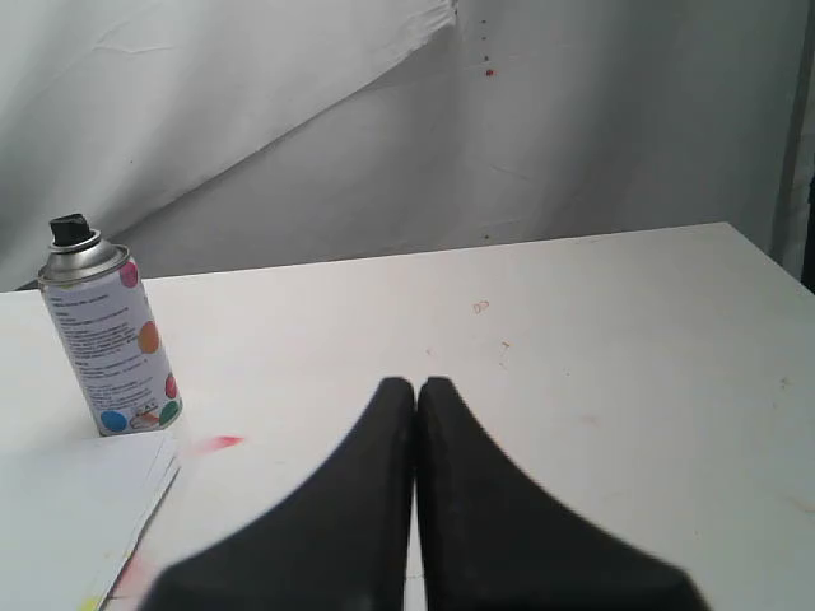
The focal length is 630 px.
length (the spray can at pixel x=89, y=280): 16.0 centimeters.
